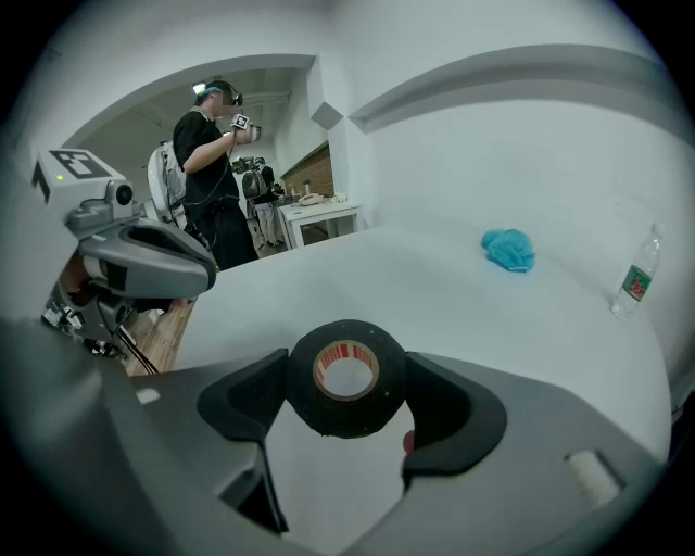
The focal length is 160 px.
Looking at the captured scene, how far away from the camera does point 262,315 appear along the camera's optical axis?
269mm

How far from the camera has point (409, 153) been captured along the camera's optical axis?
2.868 feet

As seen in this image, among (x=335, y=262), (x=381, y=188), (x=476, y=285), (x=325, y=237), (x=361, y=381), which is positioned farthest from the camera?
(x=325, y=237)

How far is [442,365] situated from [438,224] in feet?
2.261

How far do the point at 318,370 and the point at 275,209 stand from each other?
2.780 m

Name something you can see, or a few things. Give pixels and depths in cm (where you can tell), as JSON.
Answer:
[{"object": "tape", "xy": [349, 377], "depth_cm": 17.3}, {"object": "person", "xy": [215, 162]}]

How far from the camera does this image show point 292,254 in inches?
18.98

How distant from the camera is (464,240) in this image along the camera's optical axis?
18.21 inches

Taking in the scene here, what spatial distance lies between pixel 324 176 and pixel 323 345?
8.547 feet

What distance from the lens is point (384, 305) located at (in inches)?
10.52

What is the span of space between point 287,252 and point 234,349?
343 millimetres

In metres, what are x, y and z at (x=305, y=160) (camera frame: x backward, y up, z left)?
(-2.518, 2.026, 0.753)

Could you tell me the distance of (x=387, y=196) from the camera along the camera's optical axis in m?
1.212

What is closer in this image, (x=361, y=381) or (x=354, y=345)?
(x=354, y=345)

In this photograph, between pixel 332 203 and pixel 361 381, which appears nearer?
pixel 361 381

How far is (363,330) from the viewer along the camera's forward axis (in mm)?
114

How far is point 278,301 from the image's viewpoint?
0.301 m

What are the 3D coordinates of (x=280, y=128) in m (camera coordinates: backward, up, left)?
(-3.055, 3.564, 1.648)
